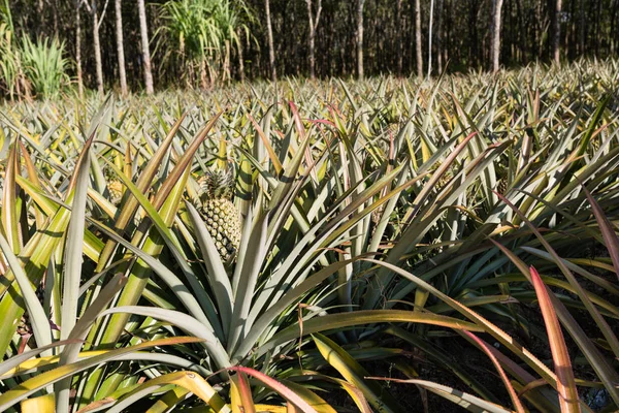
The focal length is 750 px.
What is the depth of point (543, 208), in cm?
214.8
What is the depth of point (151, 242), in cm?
190.7
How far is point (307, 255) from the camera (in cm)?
194.8
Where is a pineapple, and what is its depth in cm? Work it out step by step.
Pixel: (221, 212)
Opposite edges: (214, 169), (229, 262)
Span in the image = sqrt((229 - 214)**2 + (262 - 169)**2) = 94 px
Actual span ~ 25.0 cm
Distance = focal length * actual span / span in the image = 750 * 25.0 / 94 = 199.5 cm
